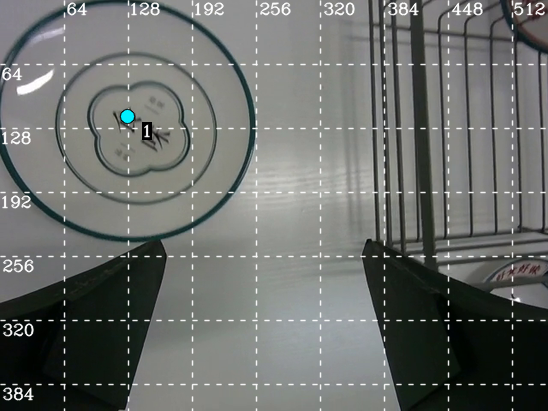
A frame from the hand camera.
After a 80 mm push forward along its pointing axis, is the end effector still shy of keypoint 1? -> Yes
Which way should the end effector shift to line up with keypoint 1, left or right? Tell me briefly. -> Left, judging by the image.
